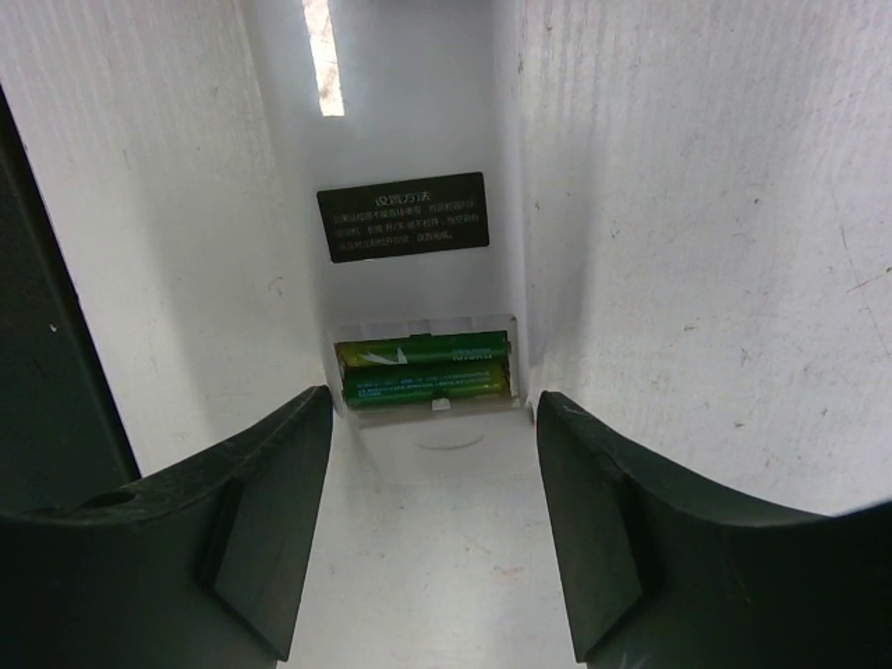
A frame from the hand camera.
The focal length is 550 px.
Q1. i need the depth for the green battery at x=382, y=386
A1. 0.146 m

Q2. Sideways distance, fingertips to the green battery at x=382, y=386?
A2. left 0.013 m

